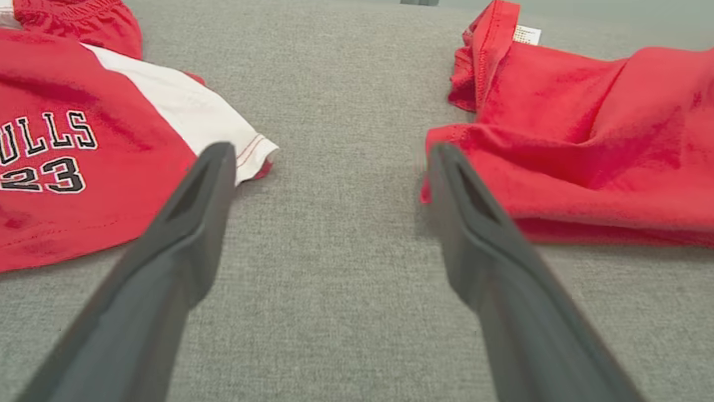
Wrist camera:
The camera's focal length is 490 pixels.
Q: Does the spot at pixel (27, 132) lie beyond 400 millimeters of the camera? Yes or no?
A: No.
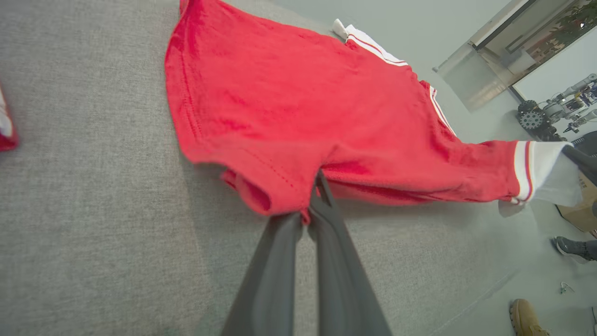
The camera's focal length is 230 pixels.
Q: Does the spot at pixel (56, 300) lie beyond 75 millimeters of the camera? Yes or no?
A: Yes.
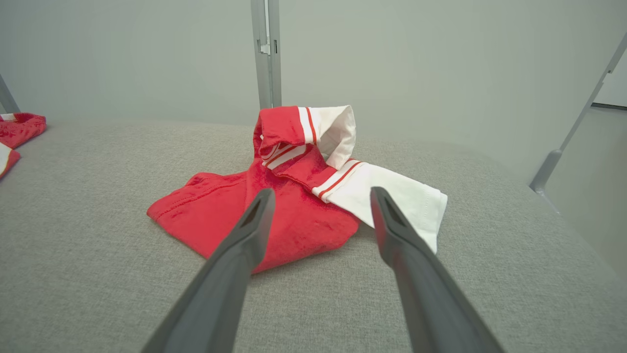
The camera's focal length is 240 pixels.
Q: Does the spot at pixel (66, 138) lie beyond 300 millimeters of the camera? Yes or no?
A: Yes.
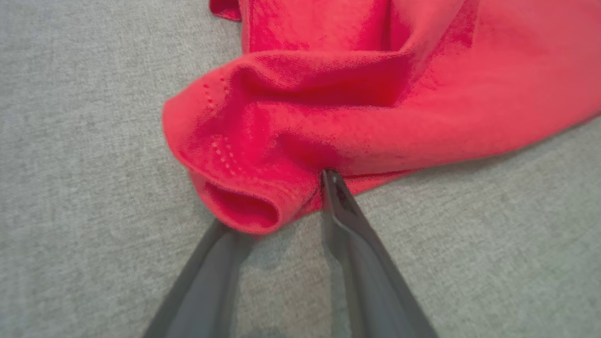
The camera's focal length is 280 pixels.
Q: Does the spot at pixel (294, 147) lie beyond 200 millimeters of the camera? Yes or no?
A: No.
